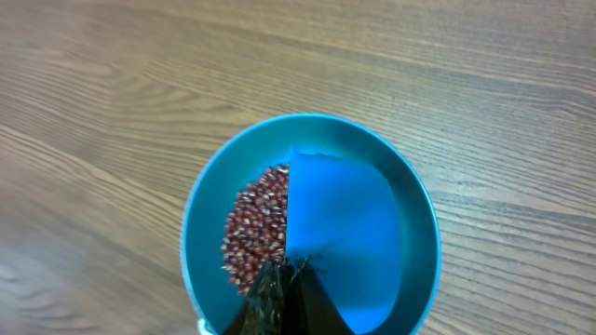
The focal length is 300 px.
Operator: Find the real distance, not the image one, between the point at (x=592, y=210) and the point at (x=237, y=230). (Unit: millimetres) Tell me briefly.
Robot: 282 mm or so.
Operator: what depth is the point at (x=237, y=230) at
(Unit: millimetres) Tell me briefly.
Robot: Around 241 mm.
Operator: Distance from camera to the point at (x=515, y=306): does it exceed 100 mm?
Robot: Yes
Operator: What distance is there between the point at (x=575, y=314) and the point at (x=543, y=81)? (Unit: millimetres) Answer in a sentence.
Robot: That's roughly 191 mm.
